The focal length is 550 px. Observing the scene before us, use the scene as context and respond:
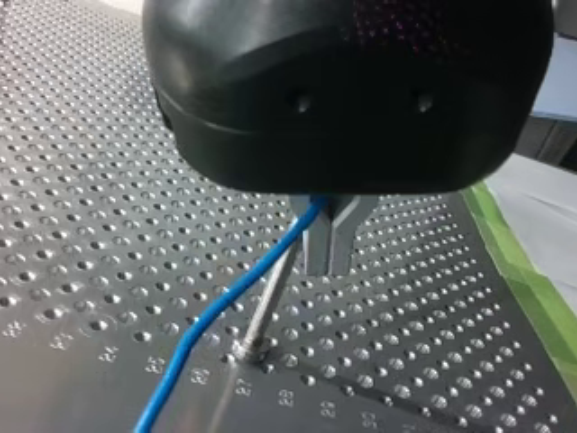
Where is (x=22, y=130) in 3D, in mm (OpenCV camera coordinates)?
(-186, -60, 386)

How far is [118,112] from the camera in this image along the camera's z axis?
0.465 metres

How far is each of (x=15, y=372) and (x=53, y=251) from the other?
8.3cm

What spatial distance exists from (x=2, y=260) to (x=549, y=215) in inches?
22.59

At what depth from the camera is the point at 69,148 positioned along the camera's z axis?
381 millimetres

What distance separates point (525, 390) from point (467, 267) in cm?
13.0

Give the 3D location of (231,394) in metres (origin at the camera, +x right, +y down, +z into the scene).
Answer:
(-0.025, 0.077, 0.235)

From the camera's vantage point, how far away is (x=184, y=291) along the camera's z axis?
28.5cm

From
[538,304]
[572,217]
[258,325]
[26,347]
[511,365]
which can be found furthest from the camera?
[572,217]

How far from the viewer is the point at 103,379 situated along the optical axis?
0.220m

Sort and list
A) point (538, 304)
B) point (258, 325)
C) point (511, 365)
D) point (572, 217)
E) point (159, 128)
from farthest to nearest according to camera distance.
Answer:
point (572, 217) → point (159, 128) → point (538, 304) → point (511, 365) → point (258, 325)

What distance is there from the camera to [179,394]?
226mm

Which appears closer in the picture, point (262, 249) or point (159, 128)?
point (262, 249)

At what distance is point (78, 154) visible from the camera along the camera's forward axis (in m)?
0.379

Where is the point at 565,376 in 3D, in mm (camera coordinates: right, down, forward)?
(170, 98, 334)

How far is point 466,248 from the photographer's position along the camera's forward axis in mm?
455

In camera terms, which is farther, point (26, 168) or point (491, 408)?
point (26, 168)

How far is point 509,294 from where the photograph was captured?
404 mm

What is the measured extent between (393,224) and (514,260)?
11.1cm

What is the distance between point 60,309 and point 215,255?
100 millimetres

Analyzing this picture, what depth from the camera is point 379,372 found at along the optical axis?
284 mm

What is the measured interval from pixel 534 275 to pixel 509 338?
12.2cm

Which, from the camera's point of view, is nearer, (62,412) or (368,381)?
(62,412)
